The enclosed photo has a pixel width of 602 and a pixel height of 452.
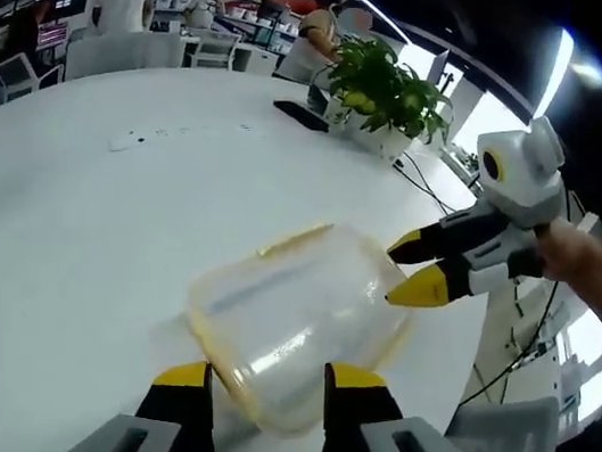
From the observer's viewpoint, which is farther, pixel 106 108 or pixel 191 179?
pixel 106 108

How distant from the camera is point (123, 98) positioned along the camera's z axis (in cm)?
38.2

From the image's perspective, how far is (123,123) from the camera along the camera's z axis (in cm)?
31.3

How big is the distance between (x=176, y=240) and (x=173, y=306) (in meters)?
0.07

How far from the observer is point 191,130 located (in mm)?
366

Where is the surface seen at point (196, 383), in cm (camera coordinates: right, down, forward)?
(-4.1, 6.3, 7.5)

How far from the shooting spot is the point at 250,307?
18.0cm

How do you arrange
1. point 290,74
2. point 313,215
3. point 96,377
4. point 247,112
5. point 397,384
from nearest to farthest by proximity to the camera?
point 96,377 < point 397,384 < point 313,215 < point 247,112 < point 290,74

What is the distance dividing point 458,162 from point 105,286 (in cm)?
364.5

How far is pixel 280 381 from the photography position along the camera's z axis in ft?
0.48

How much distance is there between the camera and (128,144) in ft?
0.92

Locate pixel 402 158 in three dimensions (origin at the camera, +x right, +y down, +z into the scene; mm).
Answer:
(377, -253, 814)

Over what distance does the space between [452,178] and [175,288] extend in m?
1.51

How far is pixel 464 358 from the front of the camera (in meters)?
0.28

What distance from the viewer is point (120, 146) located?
10.67 inches

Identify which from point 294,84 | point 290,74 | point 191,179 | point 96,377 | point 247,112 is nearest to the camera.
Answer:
point 96,377

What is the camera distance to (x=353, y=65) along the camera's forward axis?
0.53 metres

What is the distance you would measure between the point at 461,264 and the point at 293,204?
0.23 meters

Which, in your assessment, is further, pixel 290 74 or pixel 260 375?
pixel 290 74

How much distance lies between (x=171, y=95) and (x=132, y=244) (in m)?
0.46

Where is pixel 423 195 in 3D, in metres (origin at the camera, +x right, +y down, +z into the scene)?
(0.365, -0.098, 0.645)

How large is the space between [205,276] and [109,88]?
2.063 ft

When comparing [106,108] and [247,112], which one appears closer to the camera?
[106,108]
